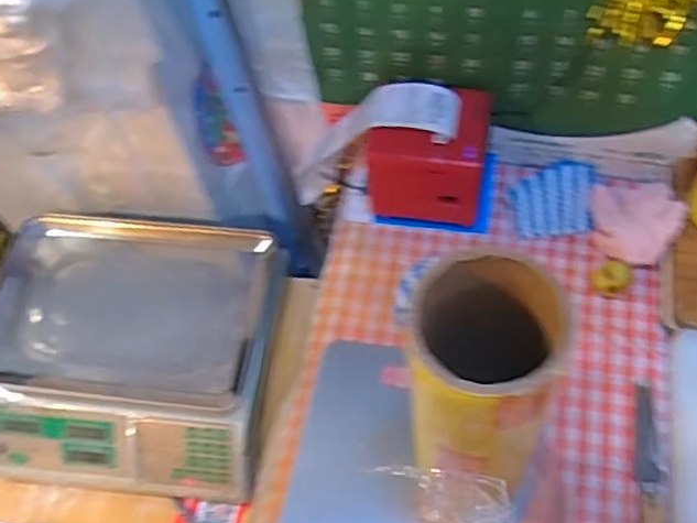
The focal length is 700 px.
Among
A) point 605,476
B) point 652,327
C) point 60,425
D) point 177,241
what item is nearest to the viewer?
point 605,476

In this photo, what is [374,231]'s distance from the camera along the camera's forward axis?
0.84 metres

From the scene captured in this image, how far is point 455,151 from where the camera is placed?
0.74m

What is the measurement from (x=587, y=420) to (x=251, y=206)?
542 millimetres

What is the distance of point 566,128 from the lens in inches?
33.06

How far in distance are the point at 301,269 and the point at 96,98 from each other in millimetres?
425

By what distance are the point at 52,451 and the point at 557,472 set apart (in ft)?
1.93

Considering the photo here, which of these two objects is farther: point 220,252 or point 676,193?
point 220,252

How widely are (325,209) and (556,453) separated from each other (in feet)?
1.62

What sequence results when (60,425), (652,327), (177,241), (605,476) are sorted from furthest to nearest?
(177,241) → (60,425) → (652,327) → (605,476)

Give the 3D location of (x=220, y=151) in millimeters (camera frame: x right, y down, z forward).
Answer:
(-164, -142, 931)

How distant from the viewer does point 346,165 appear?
898mm

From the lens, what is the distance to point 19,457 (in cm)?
86.0

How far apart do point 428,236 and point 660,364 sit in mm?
294

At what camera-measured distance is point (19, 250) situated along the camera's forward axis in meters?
0.93

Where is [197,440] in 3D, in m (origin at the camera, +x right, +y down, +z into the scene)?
(-0.174, 0.209, 0.814)

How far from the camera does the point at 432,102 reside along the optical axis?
756 millimetres

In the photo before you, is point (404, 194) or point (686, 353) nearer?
point (686, 353)

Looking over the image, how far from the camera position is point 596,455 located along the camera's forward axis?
66.5 centimetres

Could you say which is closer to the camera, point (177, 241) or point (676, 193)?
point (676, 193)

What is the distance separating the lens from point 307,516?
27.03 inches

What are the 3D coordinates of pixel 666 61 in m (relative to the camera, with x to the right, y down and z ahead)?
(0.334, -0.209, 0.727)

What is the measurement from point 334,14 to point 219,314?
37.0 centimetres
